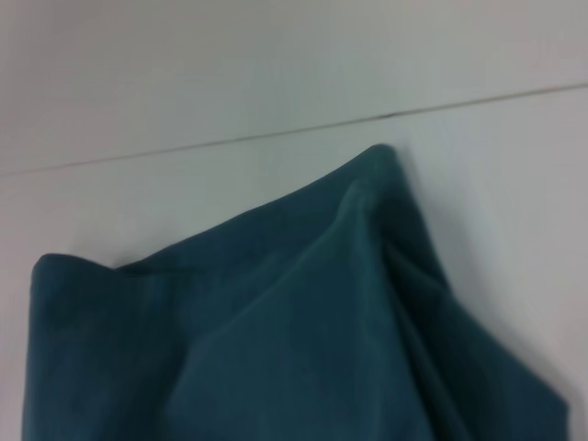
What's the distance from my viewpoint to pixel <155, 70>? Use inches. A rough figure will do. Reply in plain English.
Pixel <155, 70> has a depth from the camera of 19 inches.
distance camera pixel <362, 240>
Use inches. A rough figure will do. Reply in plain English.
Relative to the camera, pixel <362, 240> sits at a depth of 12 inches.
Depth to pixel <520, 163>, please. Use inches. A rough figure will do. Reply in plain English.
Pixel <520, 163> is at a depth of 12 inches.
Guess how far pixel <23, 90> is from the lens. Use inches. A rough figure will do. Reply in plain English.
Along the camera's viewing axis, pixel <23, 90> is 23 inches out.
